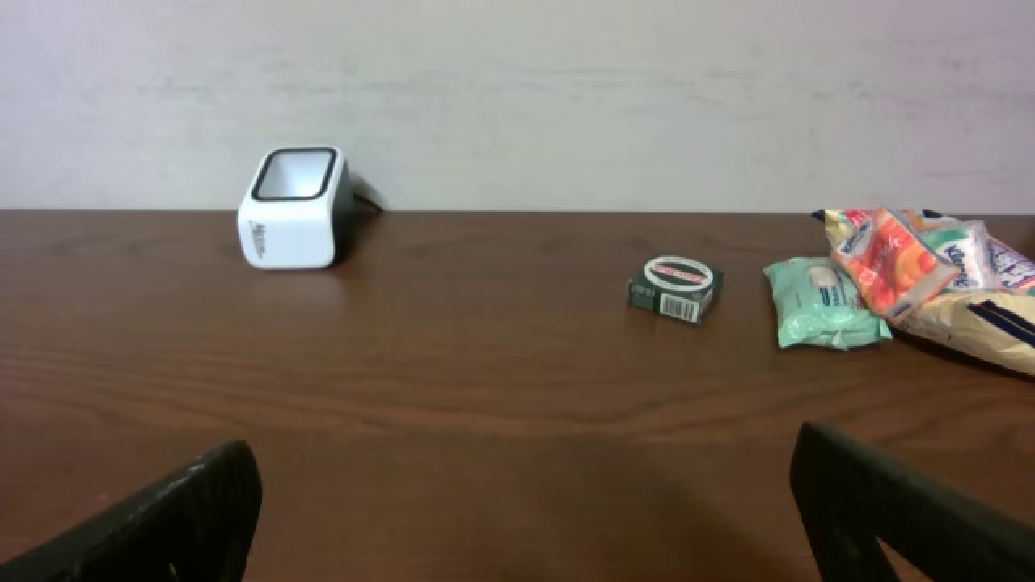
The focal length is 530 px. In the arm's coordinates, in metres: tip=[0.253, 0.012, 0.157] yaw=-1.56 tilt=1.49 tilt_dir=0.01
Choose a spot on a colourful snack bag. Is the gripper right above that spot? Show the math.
Colourful snack bag: pixel (899, 274)
Where the gripper would land: below the image
Gap right in the image ≈ 0.263 m
Gap up in the image ≈ 0.253 m
Image right, in the arm's axes = (cos(yaw), sin(yaw)) = (cos(-1.56), sin(-1.56)) = (0.011, -1.000)
Image up, in the arm's axes = (-sin(yaw), cos(yaw)) = (1.000, 0.011)
Move = gap right × image right + gap up × image up = 0.263 × (0.011, -1.000) + 0.253 × (1.000, 0.011) = (0.256, -0.260) m
New position = tip + move = (0.253, 0.012) + (0.256, -0.260) = (0.509, -0.248) m
Distance to move = √(0.256² + (-0.260)²) = 0.365 m
Lined up (within 0.02 m)? 0.365 ≥ 0.02, so no
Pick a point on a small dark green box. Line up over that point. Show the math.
Small dark green box: pixel (673, 288)
Where the gripper would land: below the image
Gap right in the image ≈ 0.125 m
Gap up in the image ≈ 0.308 m
Image right, in the arm's axes = (cos(yaw), sin(yaw)) = (cos(-1.56), sin(-1.56)) = (0.011, -1.000)
Image up, in the arm's axes = (-sin(yaw), cos(yaw)) = (1.000, 0.011)
Move = gap right × image right + gap up × image up = 0.125 × (0.011, -1.000) + 0.308 × (1.000, 0.011) = (0.309, -0.122) m
New position = tip + move = (0.253, 0.012) + (0.309, -0.122) = (0.562, -0.110) m
Distance to move = √(0.309² + (-0.122)²) = 0.332 m
Lined up before moving (within 0.02 m)? 0.332 ≥ 0.02, so no
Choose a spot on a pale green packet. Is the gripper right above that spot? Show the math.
Pale green packet: pixel (828, 320)
Where the gripper would land: below the image
Gap right in the image ≈ 0.223 m
Gap up in the image ≈ 0.253 m
Image right, in the arm's axes = (cos(yaw), sin(yaw)) = (cos(-1.56), sin(-1.56)) = (0.011, -1.000)
Image up, in the arm's axes = (-sin(yaw), cos(yaw)) = (1.000, 0.011)
Move = gap right × image right + gap up × image up = 0.223 × (0.011, -1.000) + 0.253 × (1.000, 0.011) = (0.255, -0.220) m
New position = tip + move = (0.253, 0.012) + (0.255, -0.220) = (0.508, -0.208) m
Distance to move = √(0.255² + (-0.220)²) = 0.337 m
Lined up (within 0.02 m)? 0.337 ≥ 0.02, so no
